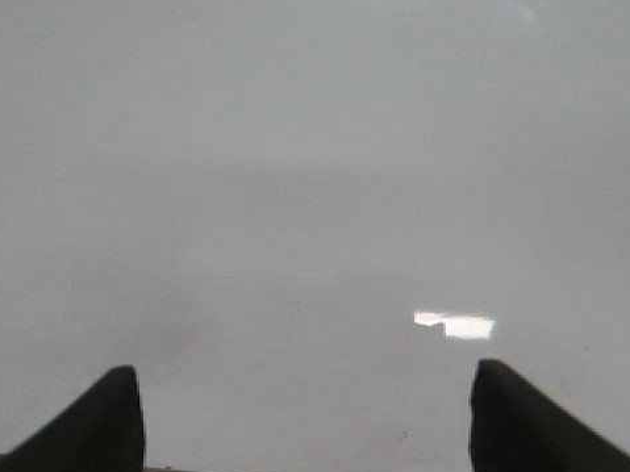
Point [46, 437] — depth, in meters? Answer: about 0.087 m
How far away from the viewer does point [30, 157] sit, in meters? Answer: about 0.296 m
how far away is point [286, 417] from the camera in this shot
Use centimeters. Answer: about 28.8 cm
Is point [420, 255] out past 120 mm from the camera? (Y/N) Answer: Y
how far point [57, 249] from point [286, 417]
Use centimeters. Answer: about 12.9 cm
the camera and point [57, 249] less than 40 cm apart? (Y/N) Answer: Y
